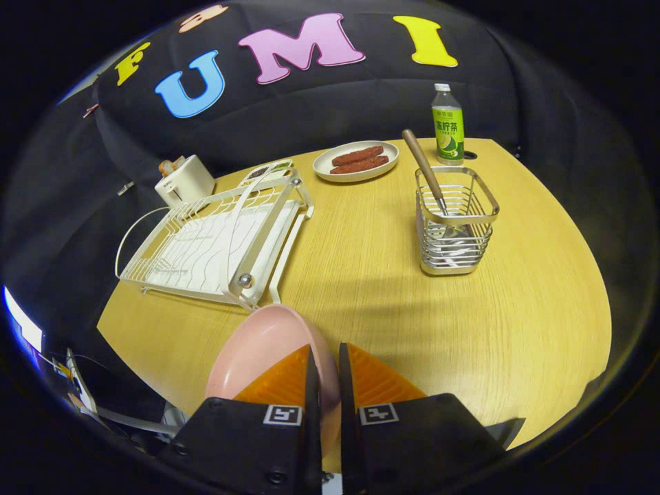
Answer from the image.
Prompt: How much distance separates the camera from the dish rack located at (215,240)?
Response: 0.433 m.

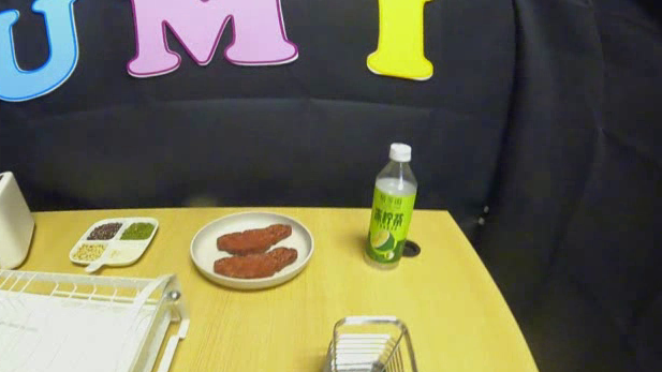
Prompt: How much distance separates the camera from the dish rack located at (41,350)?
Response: 0.290 m.

